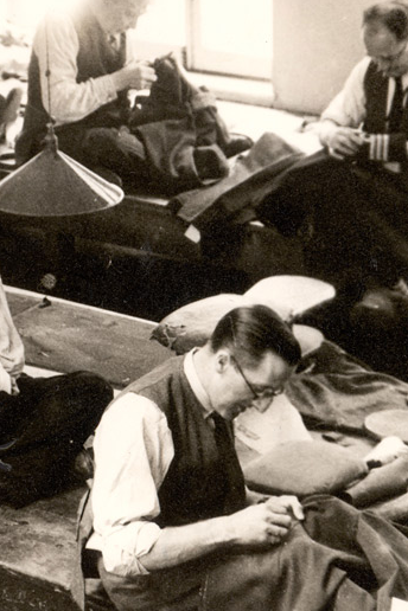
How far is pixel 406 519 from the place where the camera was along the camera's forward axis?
4.50 m

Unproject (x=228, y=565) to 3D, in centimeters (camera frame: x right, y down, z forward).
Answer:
(7, 72, 389)

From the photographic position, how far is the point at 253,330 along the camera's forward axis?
3.68 meters

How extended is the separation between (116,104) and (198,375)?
3.60 metres

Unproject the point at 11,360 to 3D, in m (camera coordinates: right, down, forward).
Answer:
(-0.69, 0.20, 5.01)

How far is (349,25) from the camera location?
26.7 feet

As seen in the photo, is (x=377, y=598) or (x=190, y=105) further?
(x=190, y=105)

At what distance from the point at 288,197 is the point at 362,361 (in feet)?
3.20

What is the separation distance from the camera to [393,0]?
6.14m

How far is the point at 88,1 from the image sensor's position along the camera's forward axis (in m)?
6.74

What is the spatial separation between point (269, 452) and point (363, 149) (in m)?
2.28

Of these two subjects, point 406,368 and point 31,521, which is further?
point 406,368

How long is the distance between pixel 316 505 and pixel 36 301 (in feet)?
7.87

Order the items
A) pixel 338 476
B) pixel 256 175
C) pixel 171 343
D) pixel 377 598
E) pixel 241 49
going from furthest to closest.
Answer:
pixel 241 49
pixel 256 175
pixel 171 343
pixel 338 476
pixel 377 598

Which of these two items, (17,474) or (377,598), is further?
(17,474)

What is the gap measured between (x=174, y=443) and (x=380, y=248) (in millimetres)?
2949

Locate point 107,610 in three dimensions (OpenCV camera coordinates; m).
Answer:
(-0.28, 0.90, 4.14)

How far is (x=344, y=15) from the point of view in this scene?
8.11m

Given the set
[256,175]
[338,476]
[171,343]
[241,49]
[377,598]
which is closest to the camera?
[377,598]

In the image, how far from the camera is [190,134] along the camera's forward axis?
23.7 ft

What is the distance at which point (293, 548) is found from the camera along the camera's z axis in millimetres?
3887

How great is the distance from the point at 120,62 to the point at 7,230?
1305 millimetres

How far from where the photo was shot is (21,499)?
4.70 m
